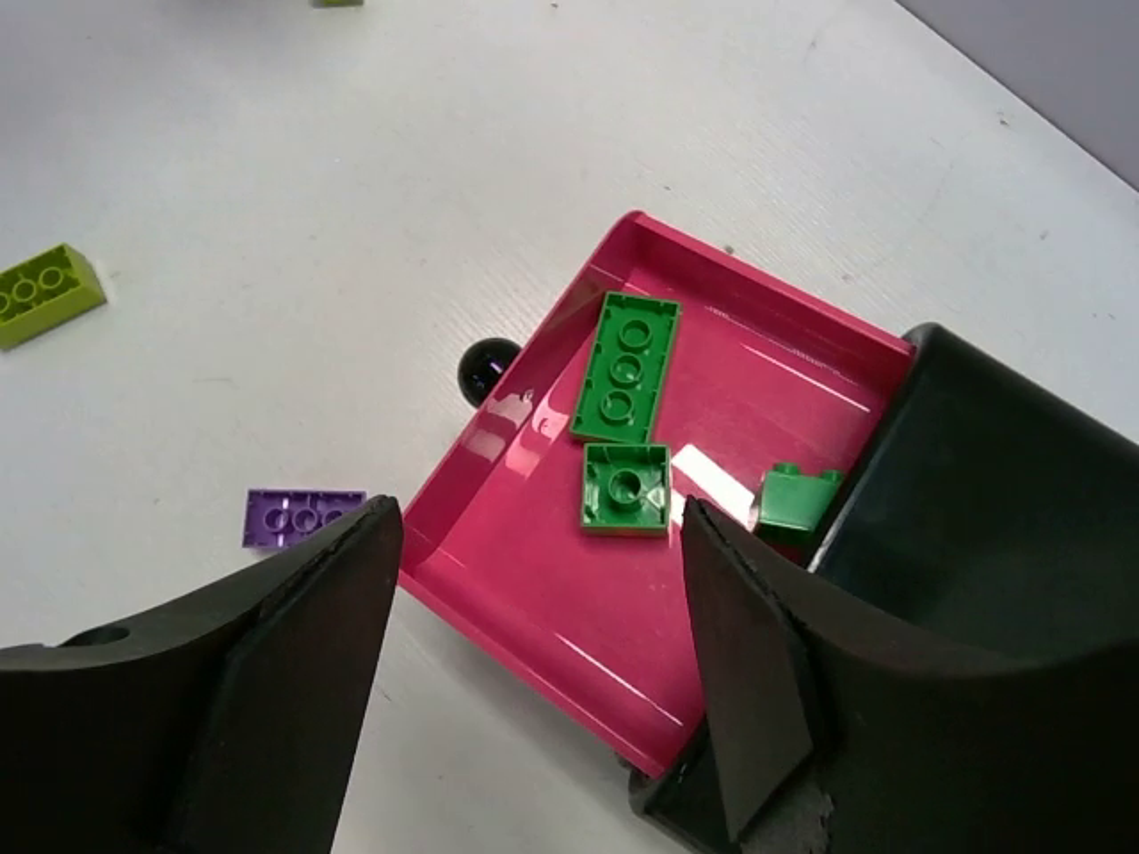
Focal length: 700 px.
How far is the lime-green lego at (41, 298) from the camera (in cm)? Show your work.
Actual size ≈ 3.9 cm
Edge pixels: (24, 264), (55, 326)
Size in the image = √((55 - 24)² + (326 - 264)²) = 69 px
Distance from the camera = focal length · actual size / size in the image = 700 · 3.9 / 69 = 39.6 cm
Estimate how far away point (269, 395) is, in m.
0.408
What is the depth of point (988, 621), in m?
0.205
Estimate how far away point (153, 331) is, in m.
0.415
